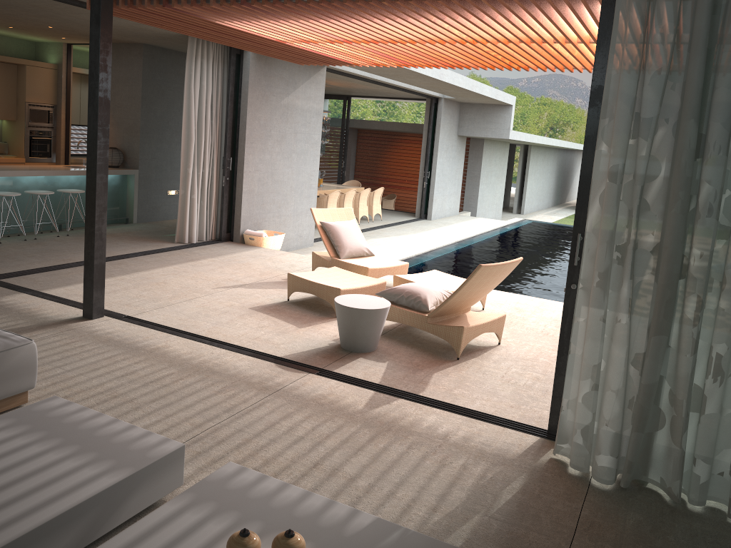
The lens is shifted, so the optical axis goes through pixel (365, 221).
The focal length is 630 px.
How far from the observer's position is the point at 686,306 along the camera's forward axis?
313 centimetres

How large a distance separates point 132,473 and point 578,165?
3930 centimetres

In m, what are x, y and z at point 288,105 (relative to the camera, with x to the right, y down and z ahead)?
(-1.27, -1.89, 10.31)

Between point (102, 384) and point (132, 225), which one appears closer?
point (102, 384)

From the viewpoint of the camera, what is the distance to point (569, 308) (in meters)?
3.79

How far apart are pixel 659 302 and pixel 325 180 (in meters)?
16.4

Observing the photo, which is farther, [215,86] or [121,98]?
[121,98]

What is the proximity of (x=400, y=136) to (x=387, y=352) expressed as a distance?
17.4 m

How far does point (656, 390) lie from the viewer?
11.0ft

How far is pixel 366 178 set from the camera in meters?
22.8

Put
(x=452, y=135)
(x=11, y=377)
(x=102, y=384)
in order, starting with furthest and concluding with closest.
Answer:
(x=452, y=135) → (x=102, y=384) → (x=11, y=377)

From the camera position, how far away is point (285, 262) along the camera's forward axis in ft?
28.0

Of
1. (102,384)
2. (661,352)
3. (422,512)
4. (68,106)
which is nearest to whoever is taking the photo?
(422,512)

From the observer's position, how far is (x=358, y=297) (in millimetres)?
5374

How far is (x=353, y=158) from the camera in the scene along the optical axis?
22.9m

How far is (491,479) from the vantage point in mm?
3317

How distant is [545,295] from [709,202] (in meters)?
6.37

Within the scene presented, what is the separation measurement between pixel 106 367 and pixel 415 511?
8.19ft

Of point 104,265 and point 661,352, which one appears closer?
point 661,352

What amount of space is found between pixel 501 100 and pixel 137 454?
14.7 metres

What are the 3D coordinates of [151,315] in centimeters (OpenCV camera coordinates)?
(-193, 86, 570)

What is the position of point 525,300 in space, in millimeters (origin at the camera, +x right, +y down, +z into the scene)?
(1904, 939, 7494)

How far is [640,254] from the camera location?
10.9 ft
